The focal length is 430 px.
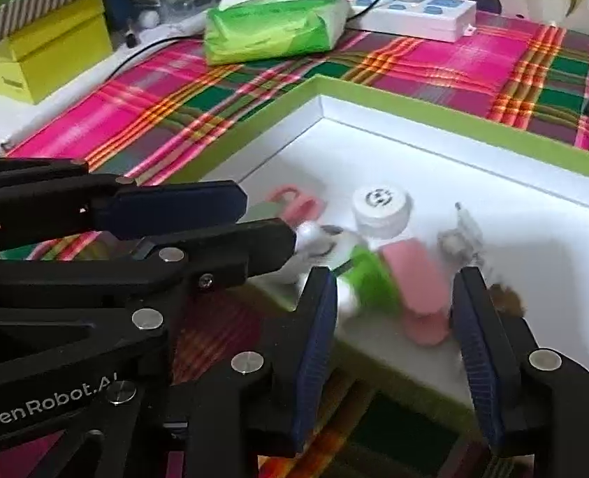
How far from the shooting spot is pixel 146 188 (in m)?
0.144

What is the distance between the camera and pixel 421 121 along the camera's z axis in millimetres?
235

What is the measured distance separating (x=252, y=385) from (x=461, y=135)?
0.640ft

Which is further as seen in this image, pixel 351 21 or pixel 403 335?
pixel 351 21

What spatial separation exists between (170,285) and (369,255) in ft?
0.283

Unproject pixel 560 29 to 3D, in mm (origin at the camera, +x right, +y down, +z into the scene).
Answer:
(286, -227, 363)

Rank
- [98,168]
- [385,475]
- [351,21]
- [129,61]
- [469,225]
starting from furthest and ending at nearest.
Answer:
1. [129,61]
2. [351,21]
3. [98,168]
4. [469,225]
5. [385,475]

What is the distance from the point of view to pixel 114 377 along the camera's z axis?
0.079 meters

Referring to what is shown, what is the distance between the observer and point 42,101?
45.8cm

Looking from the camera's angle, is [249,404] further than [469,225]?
No

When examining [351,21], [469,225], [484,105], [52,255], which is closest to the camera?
[469,225]

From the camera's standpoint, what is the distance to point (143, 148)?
319 millimetres

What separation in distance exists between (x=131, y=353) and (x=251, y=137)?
19.3 cm

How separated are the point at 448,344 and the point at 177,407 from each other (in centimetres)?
12.3

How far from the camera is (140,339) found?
8.2 centimetres

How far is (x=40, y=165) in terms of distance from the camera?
0.477 feet

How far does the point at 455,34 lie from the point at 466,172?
210 mm

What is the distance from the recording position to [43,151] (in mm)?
355

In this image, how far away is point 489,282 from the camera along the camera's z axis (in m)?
0.179

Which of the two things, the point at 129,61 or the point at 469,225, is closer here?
the point at 469,225

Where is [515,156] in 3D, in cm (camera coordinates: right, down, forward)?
(11.7, -4.2, 20.4)

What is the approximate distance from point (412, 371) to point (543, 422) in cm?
10.0

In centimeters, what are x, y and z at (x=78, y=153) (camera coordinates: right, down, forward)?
(-19.1, -6.4, 33.5)
